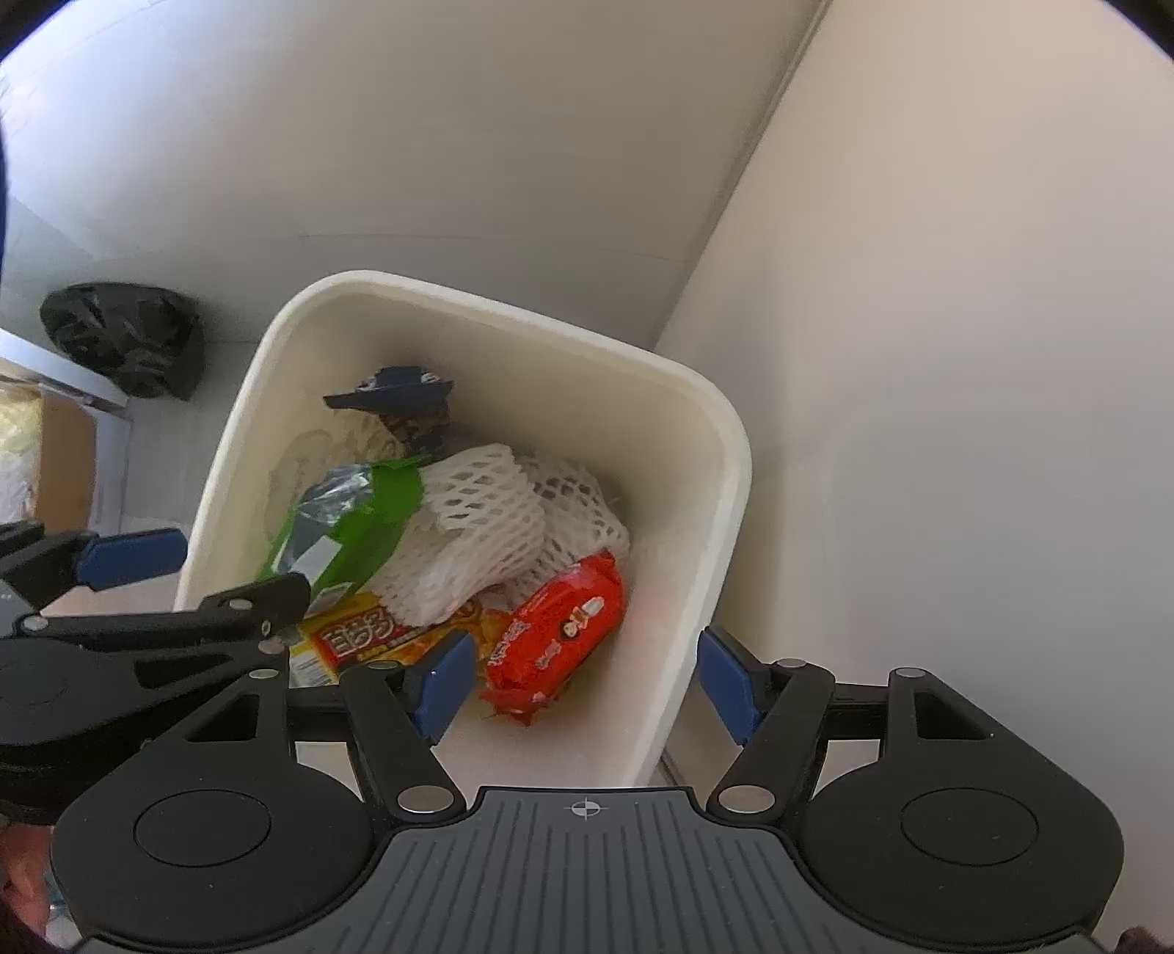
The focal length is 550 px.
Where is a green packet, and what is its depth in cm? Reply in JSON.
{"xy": [344, 528], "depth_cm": 22.8}
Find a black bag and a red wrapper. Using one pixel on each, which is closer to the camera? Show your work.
Black bag: at (140, 336), depth ≈ 47.8 cm
Red wrapper: at (569, 617), depth ≈ 28.6 cm
Compare the depths: 28.6 < 47.8
Closer: red wrapper
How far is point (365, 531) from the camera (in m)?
0.236
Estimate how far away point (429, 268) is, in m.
0.428
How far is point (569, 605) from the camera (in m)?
0.287
